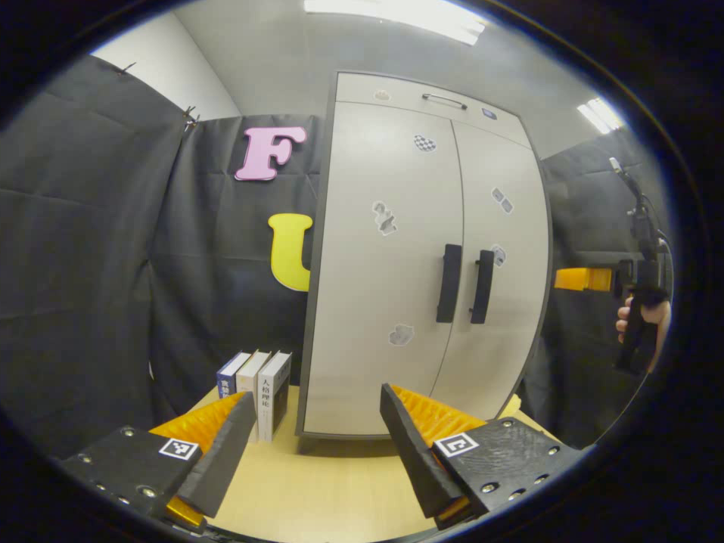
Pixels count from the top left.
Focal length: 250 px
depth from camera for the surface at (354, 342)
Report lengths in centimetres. 42.5
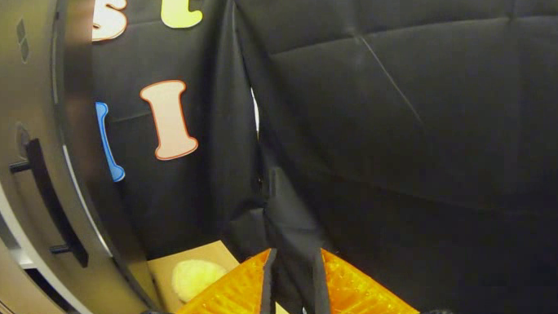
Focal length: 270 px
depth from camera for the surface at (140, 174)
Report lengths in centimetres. 84.8
